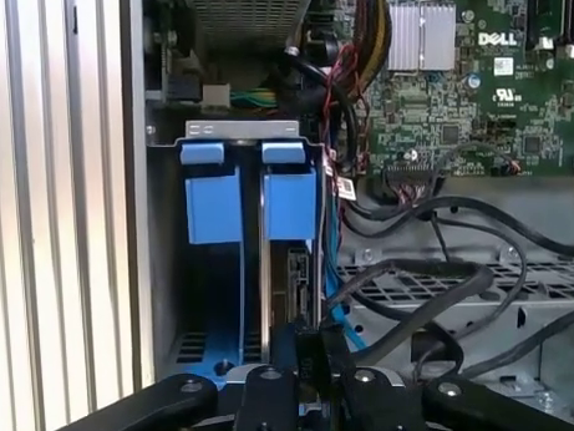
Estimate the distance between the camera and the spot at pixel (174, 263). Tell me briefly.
Somewhere near 26 cm.

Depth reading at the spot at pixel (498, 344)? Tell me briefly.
27 cm.

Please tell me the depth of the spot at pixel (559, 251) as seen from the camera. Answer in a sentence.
The camera is 33 cm from the spot at pixel (559, 251).

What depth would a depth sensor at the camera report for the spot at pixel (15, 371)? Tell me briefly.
Looks like 35 cm.

